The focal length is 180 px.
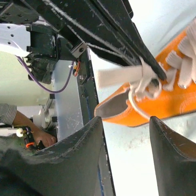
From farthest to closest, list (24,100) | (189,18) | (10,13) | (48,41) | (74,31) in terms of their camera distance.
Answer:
(24,100), (48,41), (10,13), (189,18), (74,31)

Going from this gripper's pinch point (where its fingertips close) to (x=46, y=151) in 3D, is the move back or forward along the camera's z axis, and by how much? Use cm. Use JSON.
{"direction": "back", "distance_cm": 6.4}

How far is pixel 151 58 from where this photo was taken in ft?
0.457

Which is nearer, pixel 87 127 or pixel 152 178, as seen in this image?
pixel 87 127

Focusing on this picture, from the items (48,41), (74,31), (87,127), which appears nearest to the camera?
(87,127)

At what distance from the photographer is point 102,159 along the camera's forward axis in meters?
0.431

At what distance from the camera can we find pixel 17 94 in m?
2.010

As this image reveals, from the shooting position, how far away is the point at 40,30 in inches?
17.85

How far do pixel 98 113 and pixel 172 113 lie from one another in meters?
0.117

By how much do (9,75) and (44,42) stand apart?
1.424m

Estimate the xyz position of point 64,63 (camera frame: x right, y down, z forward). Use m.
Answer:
(-0.135, -0.140, 0.755)

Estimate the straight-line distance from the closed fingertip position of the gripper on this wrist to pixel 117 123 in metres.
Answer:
0.114

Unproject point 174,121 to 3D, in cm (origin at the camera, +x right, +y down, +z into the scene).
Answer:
(10.1, 3.1, 22.0)

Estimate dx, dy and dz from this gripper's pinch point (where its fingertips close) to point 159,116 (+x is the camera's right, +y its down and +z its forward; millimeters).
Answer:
(48, 3, 47)

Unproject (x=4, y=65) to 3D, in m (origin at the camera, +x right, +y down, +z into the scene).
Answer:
(-0.769, -0.272, 1.605)

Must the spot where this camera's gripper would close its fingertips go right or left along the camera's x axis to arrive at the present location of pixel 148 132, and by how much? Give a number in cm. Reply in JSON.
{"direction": "right", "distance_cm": 5.6}

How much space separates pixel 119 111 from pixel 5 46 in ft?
1.035

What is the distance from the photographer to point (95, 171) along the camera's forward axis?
0.113 meters

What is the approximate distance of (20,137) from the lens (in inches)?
36.10

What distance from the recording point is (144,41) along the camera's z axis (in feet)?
0.890

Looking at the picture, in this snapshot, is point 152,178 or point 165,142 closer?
point 165,142

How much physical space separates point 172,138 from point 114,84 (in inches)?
2.24

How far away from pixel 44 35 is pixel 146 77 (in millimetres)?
386

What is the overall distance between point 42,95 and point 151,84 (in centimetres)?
212.2

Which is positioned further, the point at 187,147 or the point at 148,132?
the point at 148,132

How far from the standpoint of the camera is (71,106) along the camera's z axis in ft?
2.158

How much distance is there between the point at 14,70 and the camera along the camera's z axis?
169.5cm
